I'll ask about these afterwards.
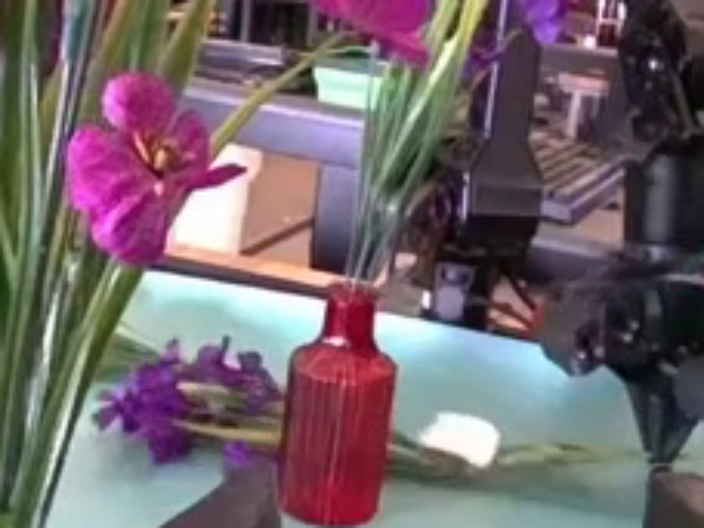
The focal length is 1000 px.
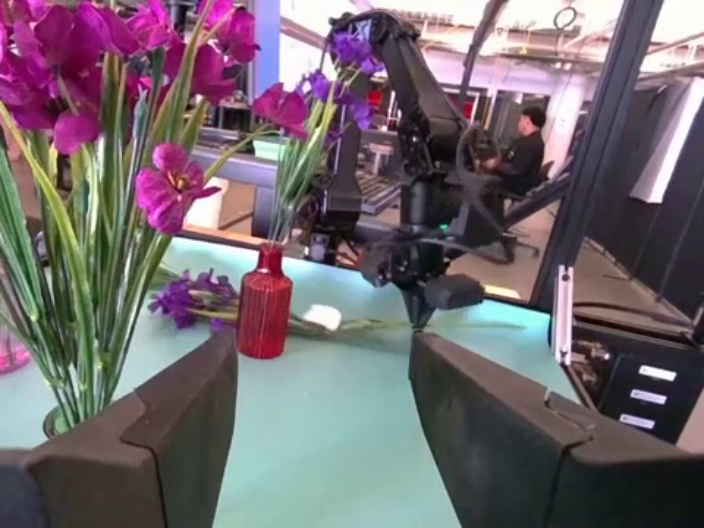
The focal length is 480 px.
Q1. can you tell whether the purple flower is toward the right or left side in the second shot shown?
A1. left

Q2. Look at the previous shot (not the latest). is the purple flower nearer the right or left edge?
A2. left

